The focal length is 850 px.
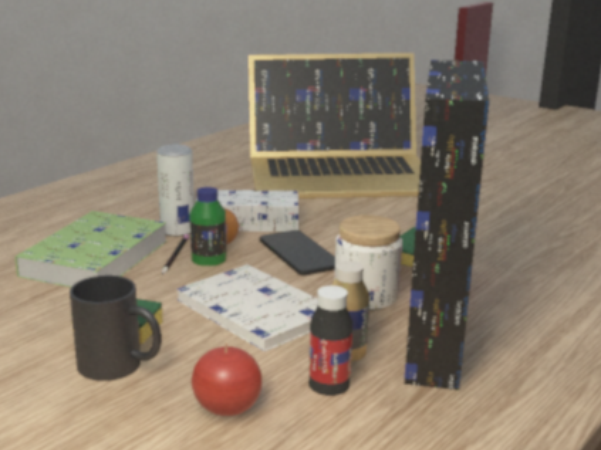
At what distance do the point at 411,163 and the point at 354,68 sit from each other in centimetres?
22.2

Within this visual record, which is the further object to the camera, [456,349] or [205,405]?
[456,349]

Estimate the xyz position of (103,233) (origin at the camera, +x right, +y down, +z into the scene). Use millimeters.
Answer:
(-287, 12, 1225)

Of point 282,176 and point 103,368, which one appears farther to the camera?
point 282,176

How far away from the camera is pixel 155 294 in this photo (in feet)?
3.650

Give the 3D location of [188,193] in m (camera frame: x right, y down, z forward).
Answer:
(-0.169, -0.047, 1.281)

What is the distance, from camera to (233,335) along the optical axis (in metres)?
1.014

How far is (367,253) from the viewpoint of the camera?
1.048 metres

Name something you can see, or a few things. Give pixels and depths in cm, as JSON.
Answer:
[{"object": "jar", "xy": [374, 253], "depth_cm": 104.8}, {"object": "box", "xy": [446, 222], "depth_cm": 84.8}, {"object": "book", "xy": [252, 305], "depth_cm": 105.3}]

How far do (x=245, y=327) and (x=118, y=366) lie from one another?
163 mm

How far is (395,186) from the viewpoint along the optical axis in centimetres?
150.1

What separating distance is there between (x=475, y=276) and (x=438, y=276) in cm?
33.3

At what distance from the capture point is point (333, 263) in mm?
1198

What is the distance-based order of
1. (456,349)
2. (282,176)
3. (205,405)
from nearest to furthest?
1. (205,405)
2. (456,349)
3. (282,176)

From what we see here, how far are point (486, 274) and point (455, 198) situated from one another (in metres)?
0.382

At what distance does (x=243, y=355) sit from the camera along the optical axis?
84.7cm

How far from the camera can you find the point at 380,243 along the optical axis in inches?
41.24

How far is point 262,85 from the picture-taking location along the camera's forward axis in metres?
1.660
